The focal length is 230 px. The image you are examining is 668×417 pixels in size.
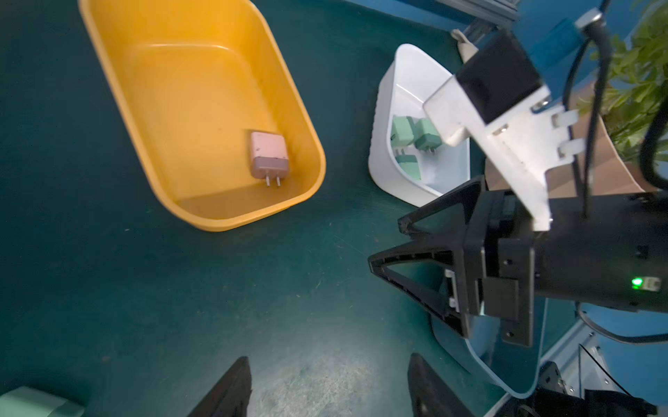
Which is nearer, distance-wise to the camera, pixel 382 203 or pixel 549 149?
pixel 549 149

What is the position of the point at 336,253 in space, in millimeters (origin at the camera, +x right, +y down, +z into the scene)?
(8, 41, 308)

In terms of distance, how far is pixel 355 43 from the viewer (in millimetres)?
418

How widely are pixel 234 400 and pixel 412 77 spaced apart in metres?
0.509

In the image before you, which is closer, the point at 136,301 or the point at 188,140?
the point at 136,301

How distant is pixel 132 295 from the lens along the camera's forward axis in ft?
0.693

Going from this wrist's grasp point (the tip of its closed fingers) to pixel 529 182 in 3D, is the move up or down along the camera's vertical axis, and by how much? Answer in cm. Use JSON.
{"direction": "up", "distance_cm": 6.8}

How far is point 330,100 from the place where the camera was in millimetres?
362

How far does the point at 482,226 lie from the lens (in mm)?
129

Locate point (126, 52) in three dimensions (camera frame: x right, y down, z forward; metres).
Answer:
(-0.213, -0.165, 0.244)

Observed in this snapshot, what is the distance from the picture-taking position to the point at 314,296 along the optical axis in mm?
283

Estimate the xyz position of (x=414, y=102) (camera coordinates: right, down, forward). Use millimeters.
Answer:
(163, -215, 453)

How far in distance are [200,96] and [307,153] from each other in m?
0.141

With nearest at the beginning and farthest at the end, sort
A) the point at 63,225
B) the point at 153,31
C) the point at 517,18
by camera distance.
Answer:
1. the point at 63,225
2. the point at 153,31
3. the point at 517,18

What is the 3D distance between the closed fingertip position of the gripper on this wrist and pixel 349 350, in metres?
0.216

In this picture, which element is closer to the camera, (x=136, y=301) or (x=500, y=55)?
(x=500, y=55)

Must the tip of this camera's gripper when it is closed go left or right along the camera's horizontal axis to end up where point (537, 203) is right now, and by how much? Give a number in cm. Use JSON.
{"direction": "right", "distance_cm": 10.0}

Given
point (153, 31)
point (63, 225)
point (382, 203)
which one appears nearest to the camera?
point (63, 225)

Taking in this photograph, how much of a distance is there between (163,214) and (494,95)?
278 millimetres

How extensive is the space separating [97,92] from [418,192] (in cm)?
38.3

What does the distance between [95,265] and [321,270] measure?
0.216 metres

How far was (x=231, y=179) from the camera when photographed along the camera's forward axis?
0.881 ft

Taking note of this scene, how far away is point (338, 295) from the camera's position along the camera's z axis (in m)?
0.296

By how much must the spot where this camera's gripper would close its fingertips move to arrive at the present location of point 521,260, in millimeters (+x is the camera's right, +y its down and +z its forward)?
(93, -33, 18)

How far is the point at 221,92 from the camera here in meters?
0.285

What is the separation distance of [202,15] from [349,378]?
42.6 cm

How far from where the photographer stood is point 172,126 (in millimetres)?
254
